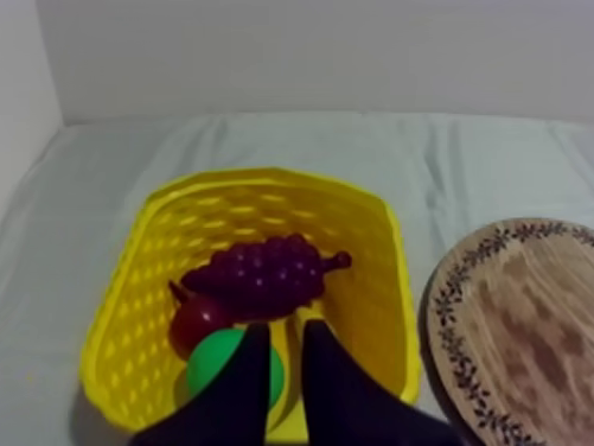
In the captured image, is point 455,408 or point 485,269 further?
point 485,269

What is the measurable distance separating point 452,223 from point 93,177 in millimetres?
459

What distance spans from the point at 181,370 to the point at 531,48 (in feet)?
2.207

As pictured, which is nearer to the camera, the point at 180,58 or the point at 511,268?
the point at 511,268

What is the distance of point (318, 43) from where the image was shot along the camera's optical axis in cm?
63.3

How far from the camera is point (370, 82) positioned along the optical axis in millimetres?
670

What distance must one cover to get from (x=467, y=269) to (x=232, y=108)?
0.434 metres

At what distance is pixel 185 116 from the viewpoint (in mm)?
690

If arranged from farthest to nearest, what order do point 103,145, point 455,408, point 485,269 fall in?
point 103,145
point 485,269
point 455,408

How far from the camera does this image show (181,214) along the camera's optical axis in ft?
1.230

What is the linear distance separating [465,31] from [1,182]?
69.6 centimetres

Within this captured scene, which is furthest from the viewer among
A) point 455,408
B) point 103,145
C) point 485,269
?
point 103,145

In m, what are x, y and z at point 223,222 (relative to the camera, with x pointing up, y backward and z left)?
(0.001, -0.397, 0.064)

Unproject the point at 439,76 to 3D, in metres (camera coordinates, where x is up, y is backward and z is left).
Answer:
(0.226, -0.662, -0.222)

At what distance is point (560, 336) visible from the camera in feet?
1.230

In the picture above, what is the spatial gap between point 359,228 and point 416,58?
1.314 feet

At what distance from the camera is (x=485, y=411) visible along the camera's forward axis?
32.0 cm

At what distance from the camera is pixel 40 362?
0.359m

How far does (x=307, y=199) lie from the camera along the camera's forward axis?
0.385 meters

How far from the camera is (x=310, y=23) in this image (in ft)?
2.012

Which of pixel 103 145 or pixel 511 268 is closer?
pixel 511 268

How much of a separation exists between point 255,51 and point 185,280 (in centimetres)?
39.8

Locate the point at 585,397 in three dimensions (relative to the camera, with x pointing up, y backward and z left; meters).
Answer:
(-0.151, -0.321, -0.253)
